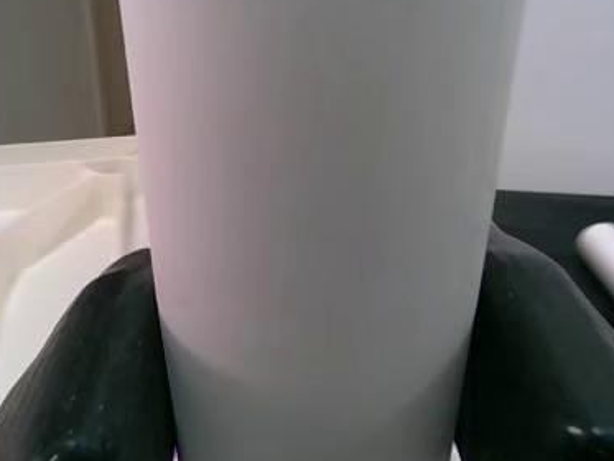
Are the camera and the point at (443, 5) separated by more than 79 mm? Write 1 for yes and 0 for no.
0

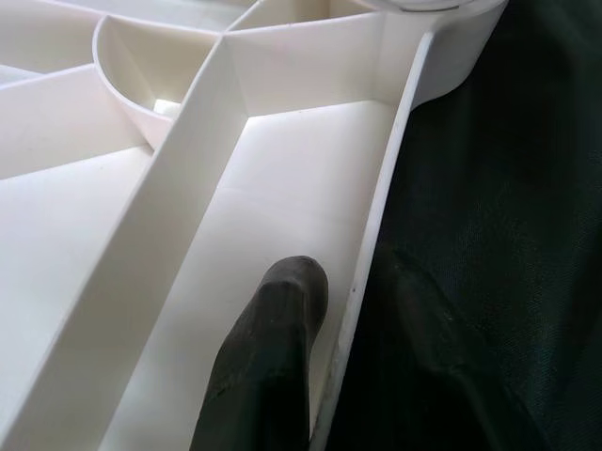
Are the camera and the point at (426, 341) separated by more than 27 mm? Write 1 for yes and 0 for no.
1

